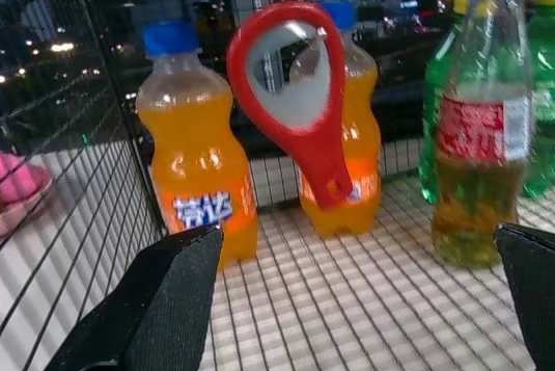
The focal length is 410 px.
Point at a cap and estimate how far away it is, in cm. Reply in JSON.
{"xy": [165, 38], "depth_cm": 23.9}
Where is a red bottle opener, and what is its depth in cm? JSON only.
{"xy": [308, 127], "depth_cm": 25.6}
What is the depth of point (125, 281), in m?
0.07
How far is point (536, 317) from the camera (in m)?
0.08
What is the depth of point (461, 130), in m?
0.24
